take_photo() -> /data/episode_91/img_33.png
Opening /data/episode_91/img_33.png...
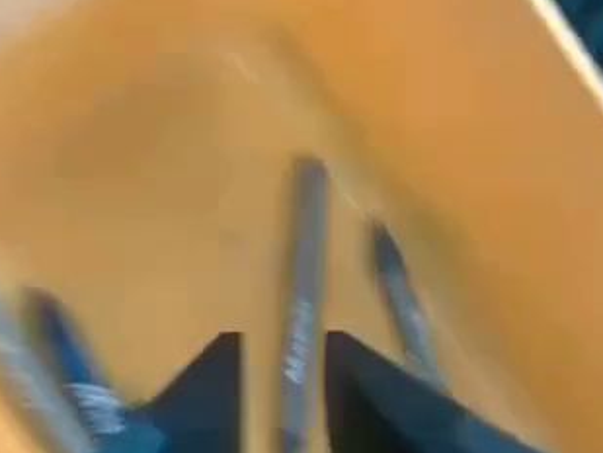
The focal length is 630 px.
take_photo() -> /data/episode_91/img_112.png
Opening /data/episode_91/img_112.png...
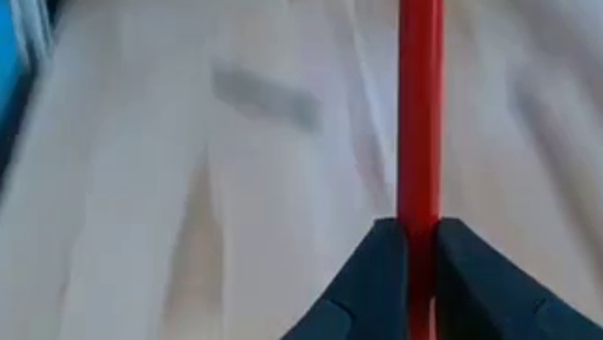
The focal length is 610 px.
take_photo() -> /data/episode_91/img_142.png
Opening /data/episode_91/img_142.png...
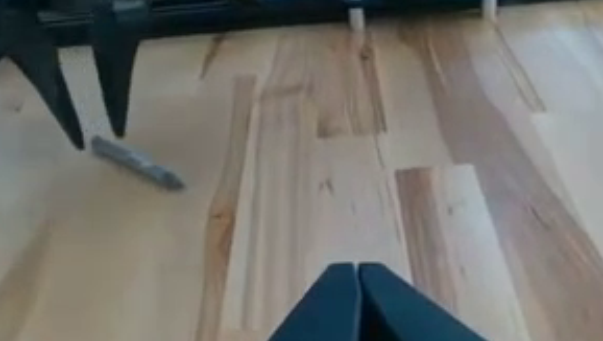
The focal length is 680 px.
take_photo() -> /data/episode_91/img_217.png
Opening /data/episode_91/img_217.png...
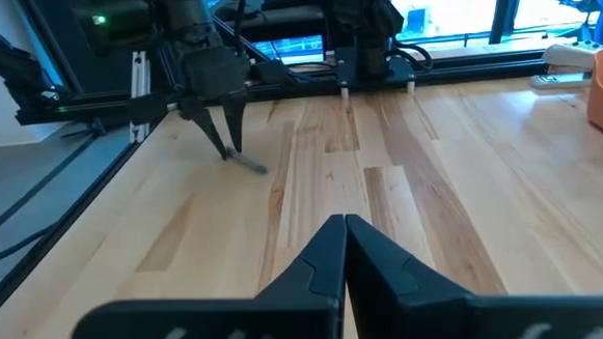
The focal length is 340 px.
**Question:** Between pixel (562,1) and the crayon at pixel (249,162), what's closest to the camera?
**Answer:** crayon at pixel (249,162)

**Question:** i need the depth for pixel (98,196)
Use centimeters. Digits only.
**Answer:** 39.8

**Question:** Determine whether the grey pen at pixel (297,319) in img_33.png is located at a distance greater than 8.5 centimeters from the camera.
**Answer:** Yes

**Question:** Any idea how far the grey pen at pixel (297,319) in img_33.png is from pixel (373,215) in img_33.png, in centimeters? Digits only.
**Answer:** 4.0

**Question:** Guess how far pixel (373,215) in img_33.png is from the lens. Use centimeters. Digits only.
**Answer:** 19.7

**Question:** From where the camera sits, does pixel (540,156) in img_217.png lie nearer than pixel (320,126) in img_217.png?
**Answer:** Yes

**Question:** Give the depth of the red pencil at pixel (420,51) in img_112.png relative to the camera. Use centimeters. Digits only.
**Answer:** 10.0

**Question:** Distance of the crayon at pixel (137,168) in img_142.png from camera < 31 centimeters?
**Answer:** No

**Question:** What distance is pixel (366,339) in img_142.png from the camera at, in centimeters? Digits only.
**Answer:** 8.6

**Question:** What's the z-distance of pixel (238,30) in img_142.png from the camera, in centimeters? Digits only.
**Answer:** 56.4

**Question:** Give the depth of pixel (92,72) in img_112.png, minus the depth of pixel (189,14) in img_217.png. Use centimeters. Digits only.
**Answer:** 10.1

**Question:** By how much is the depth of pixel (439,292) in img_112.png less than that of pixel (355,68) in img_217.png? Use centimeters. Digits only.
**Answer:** 48.3

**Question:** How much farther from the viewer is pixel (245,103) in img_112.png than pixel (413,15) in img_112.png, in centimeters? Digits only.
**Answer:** 29.4

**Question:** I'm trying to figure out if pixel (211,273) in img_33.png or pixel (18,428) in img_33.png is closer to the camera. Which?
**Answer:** pixel (18,428) in img_33.png

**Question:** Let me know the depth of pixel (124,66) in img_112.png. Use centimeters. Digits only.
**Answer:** 43.7

